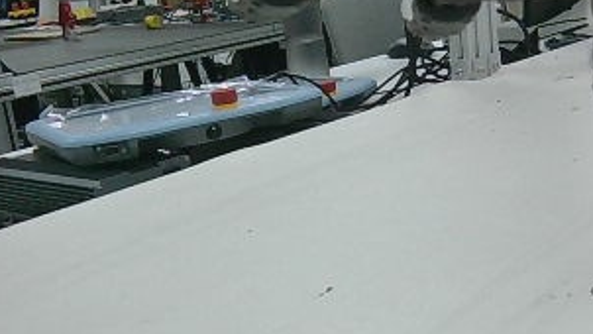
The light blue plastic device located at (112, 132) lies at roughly 916 mm from the camera.
